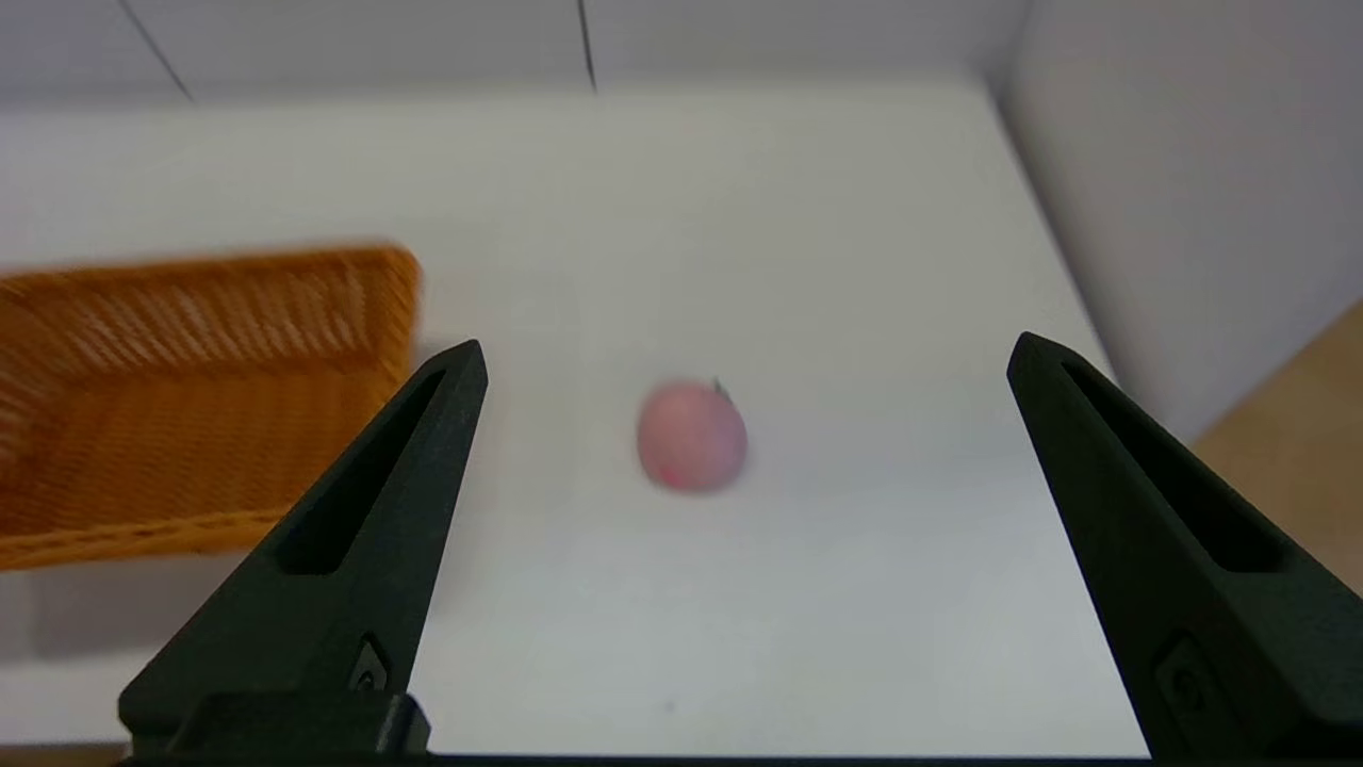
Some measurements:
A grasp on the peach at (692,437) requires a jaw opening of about 6.5 centimeters.
